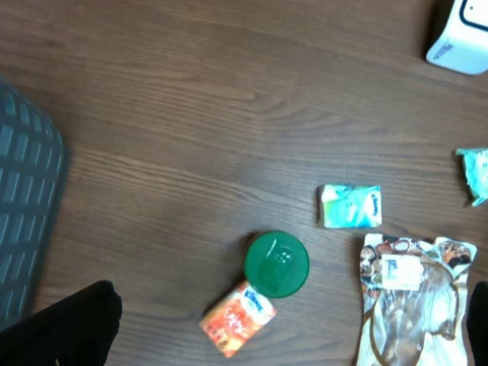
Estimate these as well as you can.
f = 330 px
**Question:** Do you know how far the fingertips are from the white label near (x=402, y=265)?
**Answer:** 34.0 cm

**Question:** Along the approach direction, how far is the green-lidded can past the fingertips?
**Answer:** 18.5 cm

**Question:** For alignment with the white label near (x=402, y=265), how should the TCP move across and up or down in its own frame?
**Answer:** right by 14.7 cm, then down by 19.0 cm

